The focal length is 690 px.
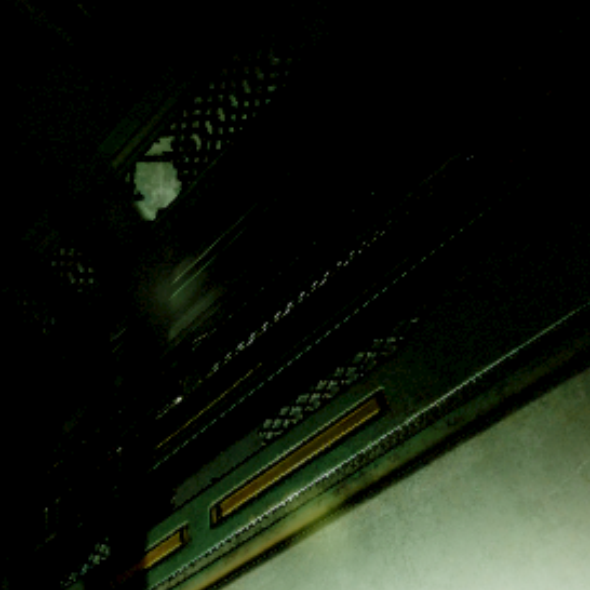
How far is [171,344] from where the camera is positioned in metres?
2.67

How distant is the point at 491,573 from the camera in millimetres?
1359

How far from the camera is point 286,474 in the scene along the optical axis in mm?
1850

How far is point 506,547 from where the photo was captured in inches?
54.0

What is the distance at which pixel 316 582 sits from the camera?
163 centimetres

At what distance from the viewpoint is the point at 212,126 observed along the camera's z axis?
2.98 metres

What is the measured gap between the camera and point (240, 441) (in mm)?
2234

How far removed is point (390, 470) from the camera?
66.1 inches

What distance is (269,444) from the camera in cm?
196
